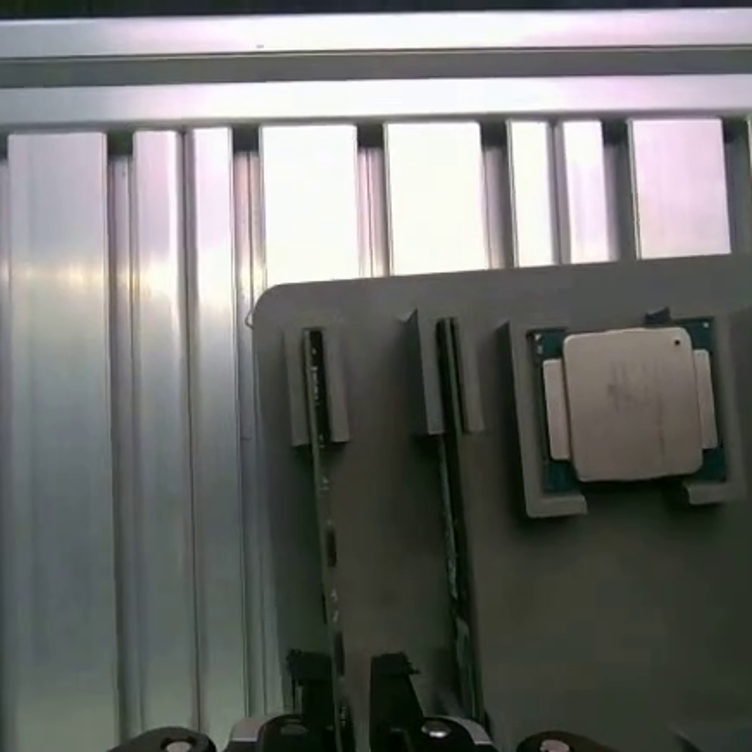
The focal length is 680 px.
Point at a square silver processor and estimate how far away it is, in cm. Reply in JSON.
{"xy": [623, 387], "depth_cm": 19.2}
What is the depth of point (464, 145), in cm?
21.7
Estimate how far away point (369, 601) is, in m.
0.200
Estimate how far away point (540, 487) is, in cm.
19.3
